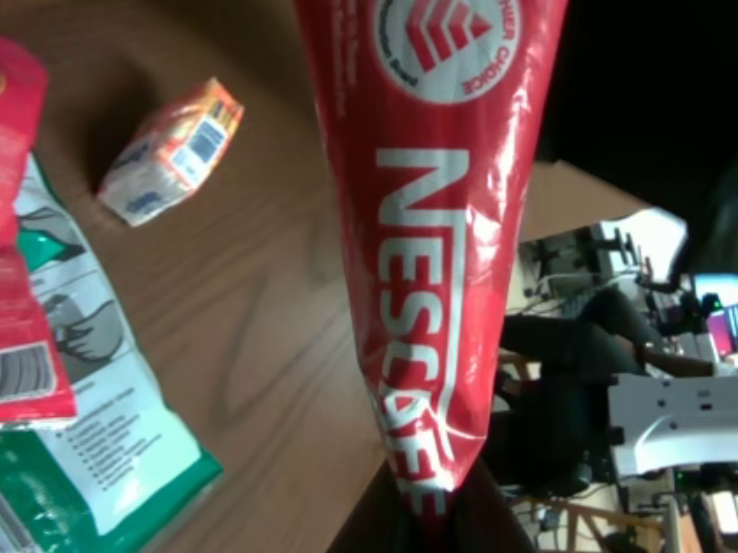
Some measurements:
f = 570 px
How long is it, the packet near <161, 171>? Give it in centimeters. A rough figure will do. 8 centimetres
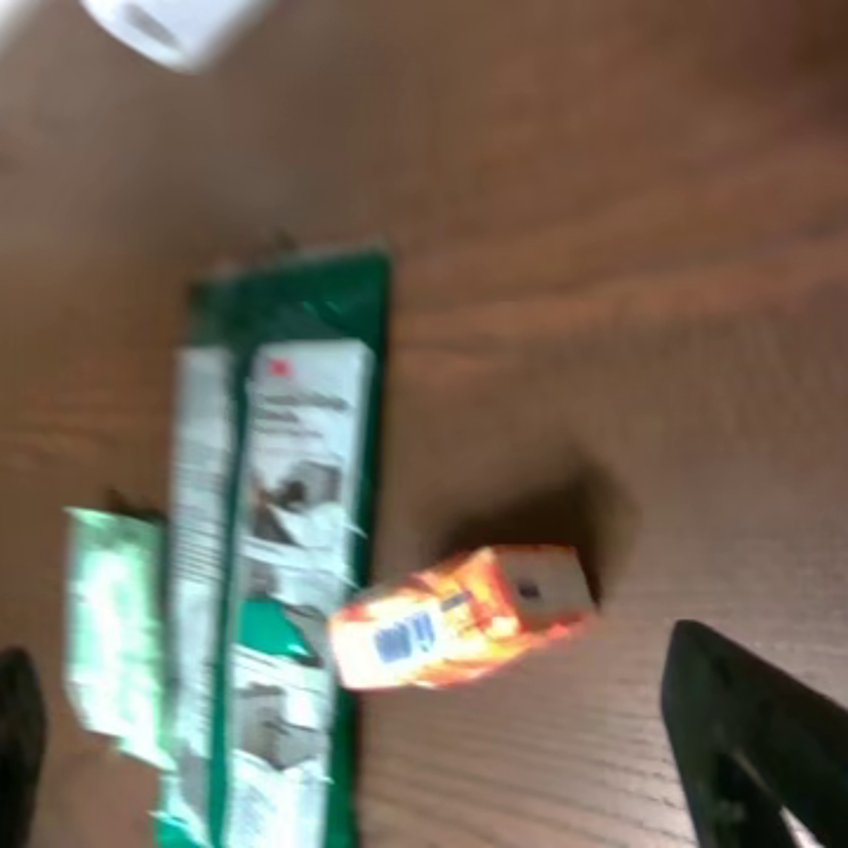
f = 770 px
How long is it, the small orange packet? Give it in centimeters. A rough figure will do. 8 centimetres
